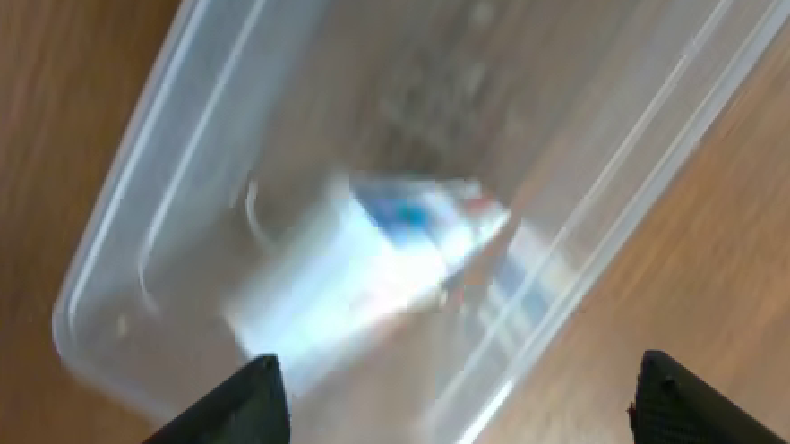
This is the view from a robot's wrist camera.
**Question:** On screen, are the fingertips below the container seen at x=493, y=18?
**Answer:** yes

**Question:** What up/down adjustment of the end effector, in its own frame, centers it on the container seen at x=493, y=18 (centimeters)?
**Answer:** up by 2.5 centimeters

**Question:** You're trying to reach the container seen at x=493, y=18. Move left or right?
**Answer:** right

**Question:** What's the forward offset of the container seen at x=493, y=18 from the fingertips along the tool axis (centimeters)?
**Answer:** 17.7 centimeters

